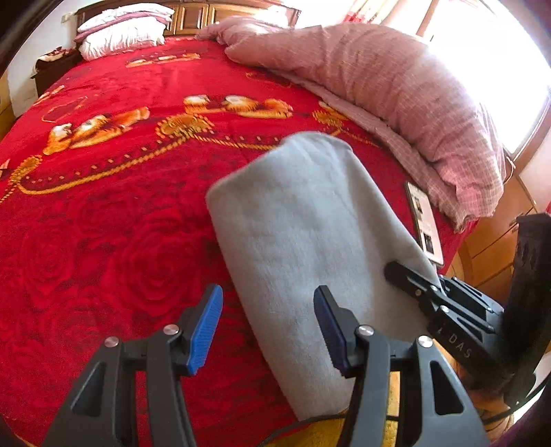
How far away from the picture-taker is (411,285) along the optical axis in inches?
5.06

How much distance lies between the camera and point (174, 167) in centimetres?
20.6

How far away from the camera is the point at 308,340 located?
119 mm

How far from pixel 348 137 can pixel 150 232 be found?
1.239 feet

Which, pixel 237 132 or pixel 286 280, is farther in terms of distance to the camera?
pixel 237 132

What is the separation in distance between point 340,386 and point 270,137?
0.300 meters

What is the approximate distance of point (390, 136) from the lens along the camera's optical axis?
36.5 centimetres

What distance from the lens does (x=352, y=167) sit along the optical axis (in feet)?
0.586

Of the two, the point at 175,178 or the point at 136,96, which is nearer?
the point at 175,178

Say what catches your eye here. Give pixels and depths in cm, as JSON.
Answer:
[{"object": "pink quilt", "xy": [395, 89], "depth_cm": 29.6}, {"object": "red rose-patterned blanket", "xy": [103, 224], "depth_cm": 15.1}, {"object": "grey pants", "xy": [310, 240], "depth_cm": 14.6}]

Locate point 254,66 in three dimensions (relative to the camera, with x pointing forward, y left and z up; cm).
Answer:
(54.0, 4.1, 56.5)

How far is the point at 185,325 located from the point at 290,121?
0.353m

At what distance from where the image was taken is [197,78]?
389 millimetres

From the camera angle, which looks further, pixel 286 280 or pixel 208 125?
pixel 208 125

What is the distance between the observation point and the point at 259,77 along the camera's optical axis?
18.84 inches

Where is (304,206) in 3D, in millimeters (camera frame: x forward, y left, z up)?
(152, -28, 21)

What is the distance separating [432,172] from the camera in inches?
12.61

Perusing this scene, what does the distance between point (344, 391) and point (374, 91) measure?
0.529 meters
